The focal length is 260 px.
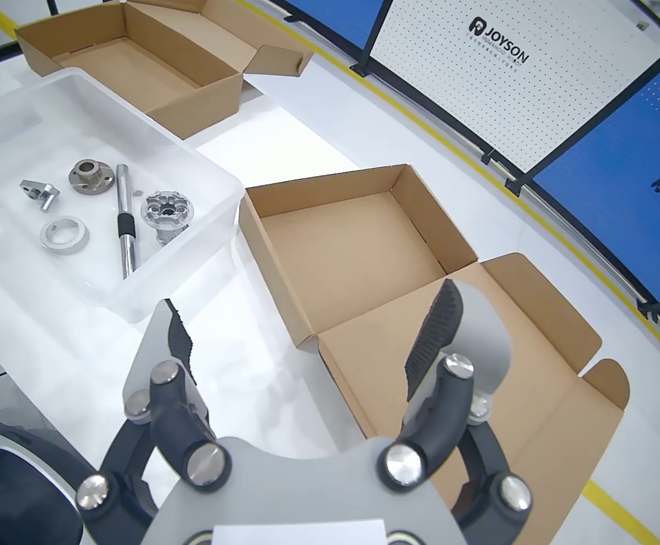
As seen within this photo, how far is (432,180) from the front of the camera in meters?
1.516

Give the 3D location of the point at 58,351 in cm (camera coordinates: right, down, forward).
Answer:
(-26.9, 7.9, 23.7)

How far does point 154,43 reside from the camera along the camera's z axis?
459 millimetres

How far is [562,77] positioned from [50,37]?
1.985m

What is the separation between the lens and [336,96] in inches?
62.16

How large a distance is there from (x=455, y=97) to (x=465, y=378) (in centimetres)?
200.7

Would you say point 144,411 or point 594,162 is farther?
point 594,162

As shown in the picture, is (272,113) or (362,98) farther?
(362,98)

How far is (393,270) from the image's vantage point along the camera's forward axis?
41.6 cm

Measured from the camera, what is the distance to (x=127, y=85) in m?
0.411

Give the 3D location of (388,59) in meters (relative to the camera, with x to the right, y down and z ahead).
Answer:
(0.373, -1.367, 1.614)

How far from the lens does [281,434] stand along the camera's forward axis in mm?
275

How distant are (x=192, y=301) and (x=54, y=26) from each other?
573mm

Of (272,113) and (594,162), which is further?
(594,162)

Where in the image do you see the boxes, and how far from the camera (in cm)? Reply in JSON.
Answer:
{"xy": [357, 245], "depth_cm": 41.4}

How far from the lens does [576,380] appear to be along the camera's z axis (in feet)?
1.109

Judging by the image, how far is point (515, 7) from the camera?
1.155 metres

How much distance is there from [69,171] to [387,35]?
191.9 centimetres

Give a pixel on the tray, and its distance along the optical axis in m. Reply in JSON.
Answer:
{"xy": [193, 245], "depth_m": 0.278}
